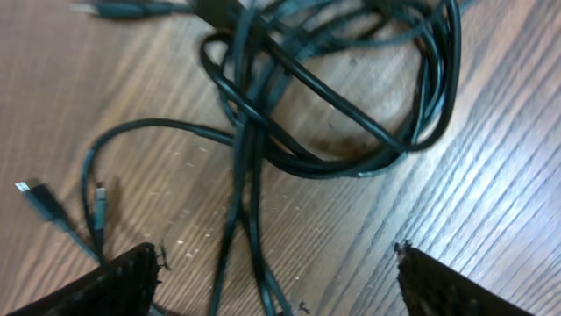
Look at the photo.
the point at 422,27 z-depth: 14.7 cm
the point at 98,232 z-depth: 18.4 cm
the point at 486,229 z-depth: 16.9 cm
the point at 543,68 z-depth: 14.7 cm
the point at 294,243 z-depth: 18.0 cm
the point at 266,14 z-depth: 15.1 cm
